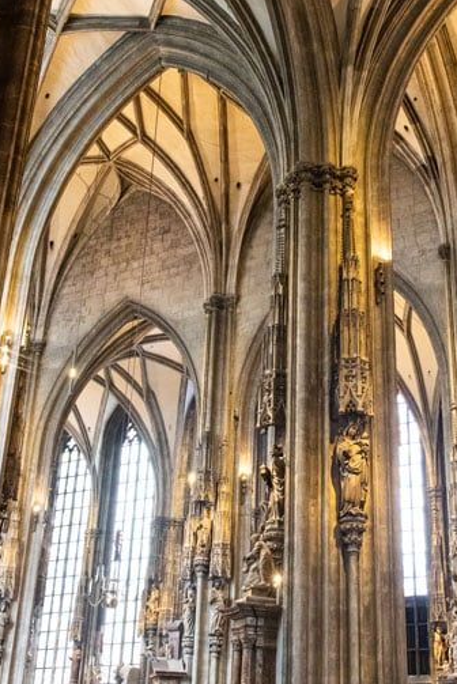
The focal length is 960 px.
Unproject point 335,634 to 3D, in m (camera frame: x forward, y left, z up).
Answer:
(13.71, -1.53, -4.18)

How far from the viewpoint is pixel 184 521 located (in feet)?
96.7

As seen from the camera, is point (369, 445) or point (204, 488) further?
point (204, 488)

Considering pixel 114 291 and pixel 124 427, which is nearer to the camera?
pixel 114 291

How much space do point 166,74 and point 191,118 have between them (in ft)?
4.22

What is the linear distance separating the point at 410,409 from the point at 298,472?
17.6 metres

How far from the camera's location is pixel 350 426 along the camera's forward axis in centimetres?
1469

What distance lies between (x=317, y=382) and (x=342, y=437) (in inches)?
37.9

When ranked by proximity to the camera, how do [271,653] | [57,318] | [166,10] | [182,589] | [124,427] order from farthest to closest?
[124,427] > [57,318] > [182,589] > [166,10] > [271,653]

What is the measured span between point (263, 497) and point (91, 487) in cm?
2236

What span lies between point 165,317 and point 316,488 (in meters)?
14.3

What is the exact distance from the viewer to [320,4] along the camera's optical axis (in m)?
17.5

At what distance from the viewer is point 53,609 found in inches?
1415

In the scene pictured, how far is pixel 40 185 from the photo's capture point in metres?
22.1

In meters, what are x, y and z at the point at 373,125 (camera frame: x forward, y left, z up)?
(17.53, -2.66, 3.97)

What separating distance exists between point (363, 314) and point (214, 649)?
32.6 ft

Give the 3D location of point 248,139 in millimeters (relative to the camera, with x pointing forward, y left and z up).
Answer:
(24891, -523, 5233)

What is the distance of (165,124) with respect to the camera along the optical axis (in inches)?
1005

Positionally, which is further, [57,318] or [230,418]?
[57,318]

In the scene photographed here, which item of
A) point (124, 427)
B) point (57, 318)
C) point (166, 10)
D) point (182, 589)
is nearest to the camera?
point (166, 10)

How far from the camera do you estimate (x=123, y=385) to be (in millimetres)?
35866

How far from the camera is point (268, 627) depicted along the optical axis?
13815 mm

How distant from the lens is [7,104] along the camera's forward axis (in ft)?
25.3
